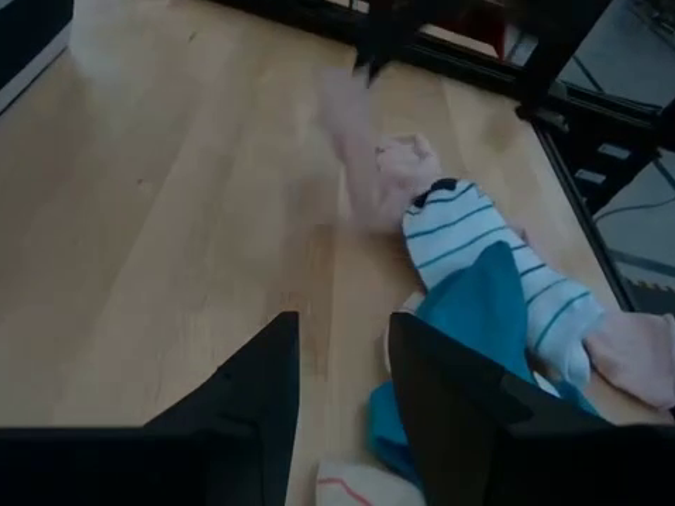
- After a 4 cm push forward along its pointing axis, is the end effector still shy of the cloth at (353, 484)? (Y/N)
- Y.
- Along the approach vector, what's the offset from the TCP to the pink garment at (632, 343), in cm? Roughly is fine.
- 19 cm.
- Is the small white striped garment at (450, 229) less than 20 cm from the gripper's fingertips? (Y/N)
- N.
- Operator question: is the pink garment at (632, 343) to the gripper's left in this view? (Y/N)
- N.
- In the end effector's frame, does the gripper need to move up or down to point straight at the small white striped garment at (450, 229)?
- Down.
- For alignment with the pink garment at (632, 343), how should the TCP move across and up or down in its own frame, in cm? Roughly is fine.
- 23 cm to the right, 12 cm down.
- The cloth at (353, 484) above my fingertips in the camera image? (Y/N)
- N.
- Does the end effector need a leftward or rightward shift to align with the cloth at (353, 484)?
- Right.
